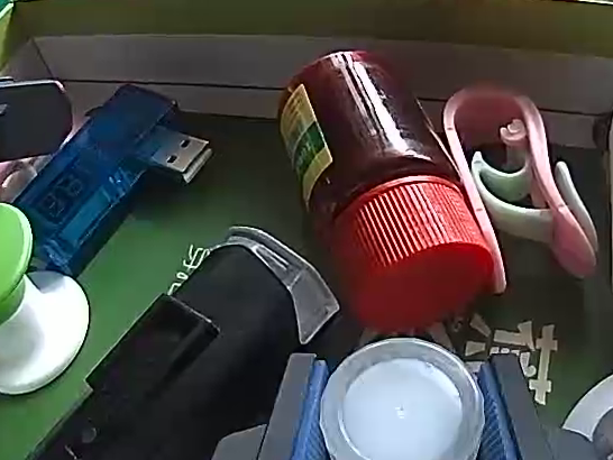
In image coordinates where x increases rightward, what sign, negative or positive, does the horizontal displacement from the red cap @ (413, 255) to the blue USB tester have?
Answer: Negative.
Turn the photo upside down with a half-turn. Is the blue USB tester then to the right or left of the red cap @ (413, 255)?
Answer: Right.
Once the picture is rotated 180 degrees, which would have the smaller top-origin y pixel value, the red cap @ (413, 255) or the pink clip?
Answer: The red cap.
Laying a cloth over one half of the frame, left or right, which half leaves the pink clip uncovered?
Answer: Left.
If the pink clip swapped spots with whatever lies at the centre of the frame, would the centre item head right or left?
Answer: Right.
